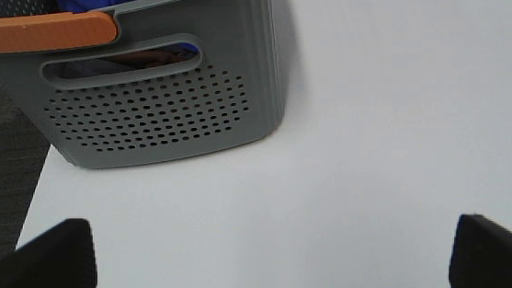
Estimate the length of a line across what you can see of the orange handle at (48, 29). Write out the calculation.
Physical size ≈ 2.6 cm
Endpoints: (47, 14), (50, 51)
Size in the image = √((50 − 47)² + (51 − 14)²) = 37 px
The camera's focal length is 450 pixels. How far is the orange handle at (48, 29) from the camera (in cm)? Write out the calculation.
Distance from the camera = focal length × physical size / size in the image = 450 × 2.6 / 37 = 31.6 cm
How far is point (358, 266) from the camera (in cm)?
37.2
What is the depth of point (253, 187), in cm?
43.3
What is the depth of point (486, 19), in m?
0.551
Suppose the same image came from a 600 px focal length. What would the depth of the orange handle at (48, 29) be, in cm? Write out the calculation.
Distance from the camera = focal length × physical size / size in the image = 600 × 2.6 / 37 = 42.2 cm
